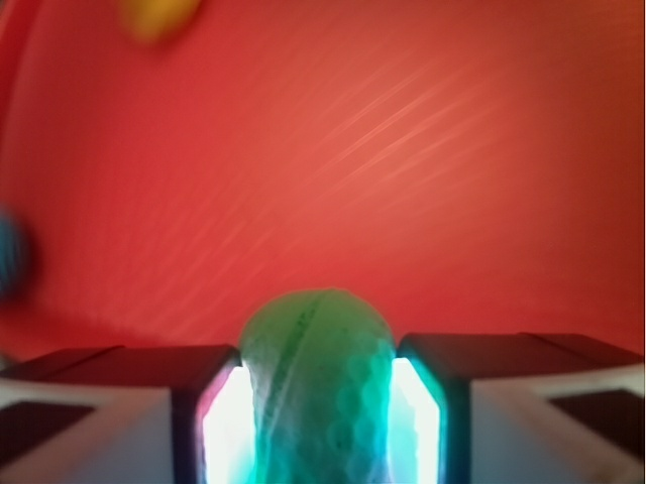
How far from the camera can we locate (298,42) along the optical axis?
0.392 feet

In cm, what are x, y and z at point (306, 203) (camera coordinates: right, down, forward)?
(0.0, -1.6, 12.2)

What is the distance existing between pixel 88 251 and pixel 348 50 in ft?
0.423

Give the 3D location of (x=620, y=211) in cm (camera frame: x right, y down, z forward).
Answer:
(11.3, -1.3, 11.0)

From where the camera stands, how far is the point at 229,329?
0.416 feet

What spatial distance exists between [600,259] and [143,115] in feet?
0.589

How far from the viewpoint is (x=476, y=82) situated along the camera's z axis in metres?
0.113

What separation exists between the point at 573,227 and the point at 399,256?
0.206ft

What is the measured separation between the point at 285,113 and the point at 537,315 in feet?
0.383

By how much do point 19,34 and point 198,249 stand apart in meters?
0.136

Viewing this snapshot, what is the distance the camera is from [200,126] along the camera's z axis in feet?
0.412

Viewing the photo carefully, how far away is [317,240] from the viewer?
12.2 cm

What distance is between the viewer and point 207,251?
0.127 metres

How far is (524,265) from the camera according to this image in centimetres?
11.4

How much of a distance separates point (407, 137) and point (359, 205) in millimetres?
29

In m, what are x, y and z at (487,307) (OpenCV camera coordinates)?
(0.064, 0.021, 0.116)

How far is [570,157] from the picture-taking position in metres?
0.111

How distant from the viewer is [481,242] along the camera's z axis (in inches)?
4.55
